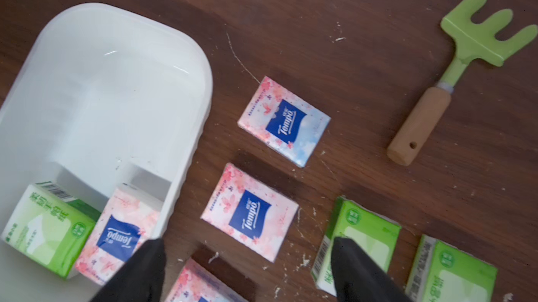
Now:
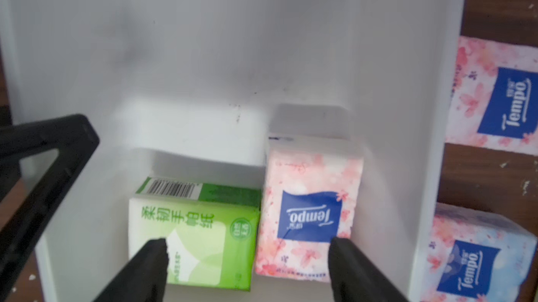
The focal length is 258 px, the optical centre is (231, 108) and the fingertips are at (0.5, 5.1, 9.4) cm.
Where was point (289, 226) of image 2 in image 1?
[105, 239]
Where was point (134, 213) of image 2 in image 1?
[27, 194]
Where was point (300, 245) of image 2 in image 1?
[106, 256]
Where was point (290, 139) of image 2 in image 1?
[133, 188]
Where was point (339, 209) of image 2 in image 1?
[136, 240]
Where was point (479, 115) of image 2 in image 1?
[230, 213]
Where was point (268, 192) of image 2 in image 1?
[103, 212]
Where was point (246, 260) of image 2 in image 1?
[72, 254]
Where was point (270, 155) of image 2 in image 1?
[115, 190]
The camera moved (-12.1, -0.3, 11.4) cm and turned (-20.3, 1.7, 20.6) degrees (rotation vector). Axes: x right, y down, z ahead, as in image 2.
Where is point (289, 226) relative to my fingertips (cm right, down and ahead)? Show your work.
In image 1: (105, 239)
Lens distortion: small
Corrected for the turn = (105, 239) rotated by (20.3, -1.7, -20.6) degrees = (145, 172)
Parallax in x = 145 - 289 = -144 px
Pixels from centre = 145 - 231 = -86 px
Depth = (focal length * move right - pixels from centre * move ahead) / parallax = (258 * (-12.1) - (-86) * 11.4) / (-144) = (-3121.8 - (-980.4)) / (-144) = -2141.4 / (-144) = 14.9 cm
Right of the camera ≈ 3.3 cm
Down from the camera ≈ 6.4 cm
Offset = (right, down, depth) - fingertips = (3.3, 6.4, 14.9) - (0.5, 5.1, 9.4) = (2.8, 1.3, 5.5) cm
Between the fingers? no
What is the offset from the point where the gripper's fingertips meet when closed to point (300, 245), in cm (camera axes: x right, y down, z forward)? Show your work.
In image 1: (106, 256)
Lens distortion: small
Corrected for the turn = (106, 256) rotated by (20.3, -1.7, -20.6) degrees = (153, 184)
Parallax in x = 153 - 300 = -147 px
Pixels from centre = 153 - 231 = -78 px
Depth = (focal length * move right - pixels from centre * move ahead) / parallax = (258 * (-12.1) - (-78) * 11.4) / (-147) = (-3121.8 - (-889.2)) / (-147) = -2232.6 / (-147) = 15.2 cm
Right of the camera ≈ 4.1 cm
Down from the camera ≈ 7.6 cm
Offset = (right, down, depth) - fingertips = (4.1, 7.6, 15.2) - (0.5, 5.1, 9.4) = (3.6, 2.5, 5.8) cm
Between the fingers? no
